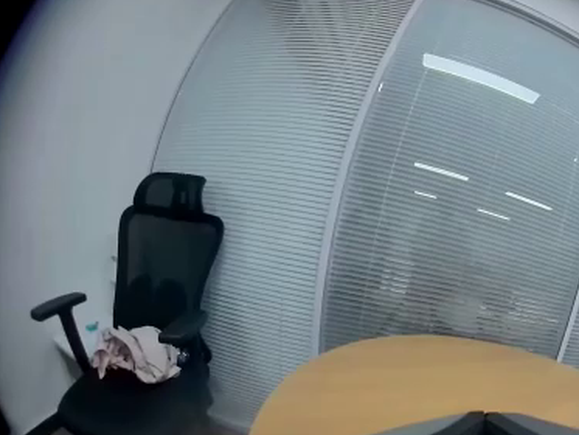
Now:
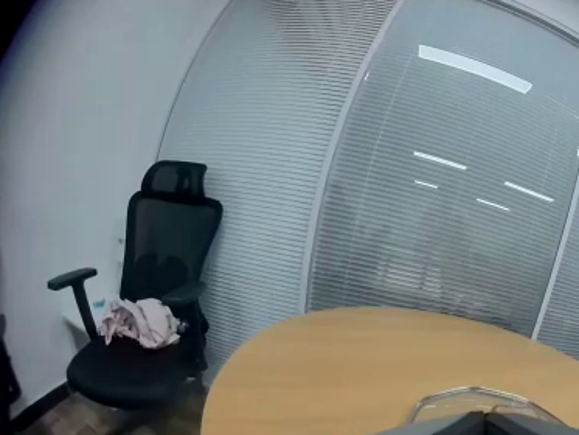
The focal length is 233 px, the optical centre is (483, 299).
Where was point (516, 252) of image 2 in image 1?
[540, 270]
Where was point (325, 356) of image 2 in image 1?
[366, 409]
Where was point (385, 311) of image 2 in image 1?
[410, 339]
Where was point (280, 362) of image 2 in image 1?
[316, 424]
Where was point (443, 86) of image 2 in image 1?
[463, 95]
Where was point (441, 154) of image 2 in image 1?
[463, 168]
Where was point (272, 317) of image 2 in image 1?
[281, 344]
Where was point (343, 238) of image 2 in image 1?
[359, 259]
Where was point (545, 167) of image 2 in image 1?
[568, 181]
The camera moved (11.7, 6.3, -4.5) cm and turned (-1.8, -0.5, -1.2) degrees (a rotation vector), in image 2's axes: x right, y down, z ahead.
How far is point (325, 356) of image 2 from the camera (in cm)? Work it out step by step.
In image 1: (366, 409)
Lens distortion: too large to triangulate
Depth ≈ 42.9 cm
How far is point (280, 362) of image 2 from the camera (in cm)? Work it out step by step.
In image 1: (316, 424)
Lens distortion: too large to triangulate
Depth ≈ 35.2 cm
